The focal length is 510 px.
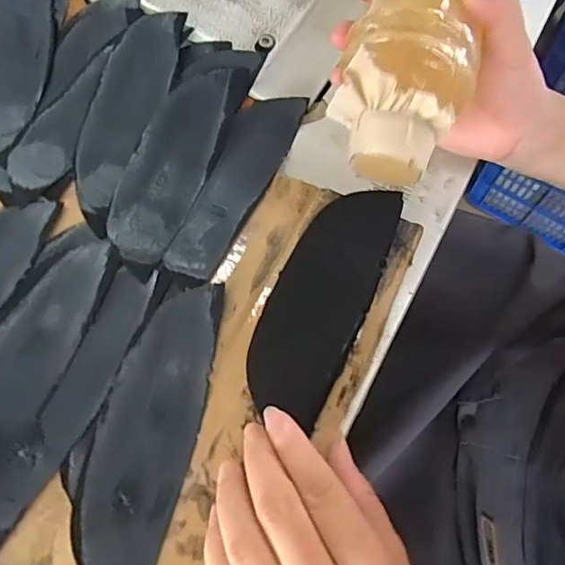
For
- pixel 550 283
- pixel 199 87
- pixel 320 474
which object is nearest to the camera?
pixel 320 474

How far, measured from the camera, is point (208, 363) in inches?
11.04

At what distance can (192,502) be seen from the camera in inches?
10.29

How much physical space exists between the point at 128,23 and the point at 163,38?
0.026 m

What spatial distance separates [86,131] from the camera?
32.2 cm

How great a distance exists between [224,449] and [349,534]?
7.7cm

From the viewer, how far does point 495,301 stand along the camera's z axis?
46.2 centimetres

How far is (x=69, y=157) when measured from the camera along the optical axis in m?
0.317

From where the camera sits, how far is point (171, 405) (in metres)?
0.275

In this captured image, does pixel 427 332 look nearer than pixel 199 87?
No

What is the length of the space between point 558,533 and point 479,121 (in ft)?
0.815

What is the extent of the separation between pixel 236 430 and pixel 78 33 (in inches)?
10.61

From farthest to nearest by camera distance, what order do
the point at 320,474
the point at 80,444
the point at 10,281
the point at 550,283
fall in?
1. the point at 550,283
2. the point at 10,281
3. the point at 80,444
4. the point at 320,474

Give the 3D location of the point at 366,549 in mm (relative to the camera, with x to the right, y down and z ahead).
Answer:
(36, 106, 217)

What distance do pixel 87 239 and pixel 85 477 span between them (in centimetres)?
12.3

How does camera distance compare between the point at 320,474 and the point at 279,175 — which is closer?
the point at 320,474

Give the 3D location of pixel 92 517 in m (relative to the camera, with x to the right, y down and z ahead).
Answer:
(-0.086, 0.106, 0.260)

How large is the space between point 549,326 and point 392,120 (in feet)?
0.905

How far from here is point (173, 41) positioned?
32.9cm

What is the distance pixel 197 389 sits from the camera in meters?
0.277

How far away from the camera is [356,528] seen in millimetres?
221

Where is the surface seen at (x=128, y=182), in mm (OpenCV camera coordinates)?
(-91, -62, 312)

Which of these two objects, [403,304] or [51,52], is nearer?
[403,304]
